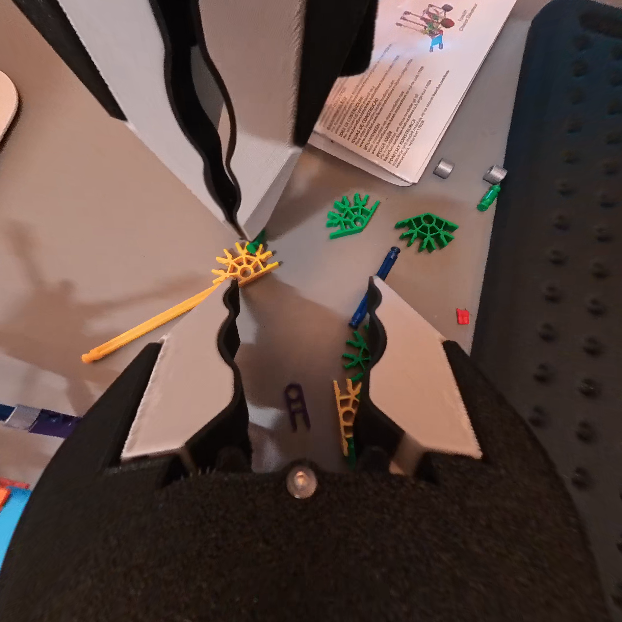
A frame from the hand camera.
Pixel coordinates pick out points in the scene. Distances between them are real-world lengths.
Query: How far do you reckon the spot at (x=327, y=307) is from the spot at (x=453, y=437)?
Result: 10.4 centimeters
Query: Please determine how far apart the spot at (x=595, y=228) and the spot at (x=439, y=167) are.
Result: 9.2 centimeters
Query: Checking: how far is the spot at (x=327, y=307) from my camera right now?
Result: 16.0 centimeters
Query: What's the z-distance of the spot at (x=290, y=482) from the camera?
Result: 5.3 centimeters
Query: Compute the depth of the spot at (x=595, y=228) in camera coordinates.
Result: 15.4 centimeters
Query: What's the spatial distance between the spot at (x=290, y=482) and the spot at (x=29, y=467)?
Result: 17.1 centimeters
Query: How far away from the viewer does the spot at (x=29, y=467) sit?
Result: 13.9 centimeters
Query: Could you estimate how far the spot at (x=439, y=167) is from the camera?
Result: 17.0 centimeters
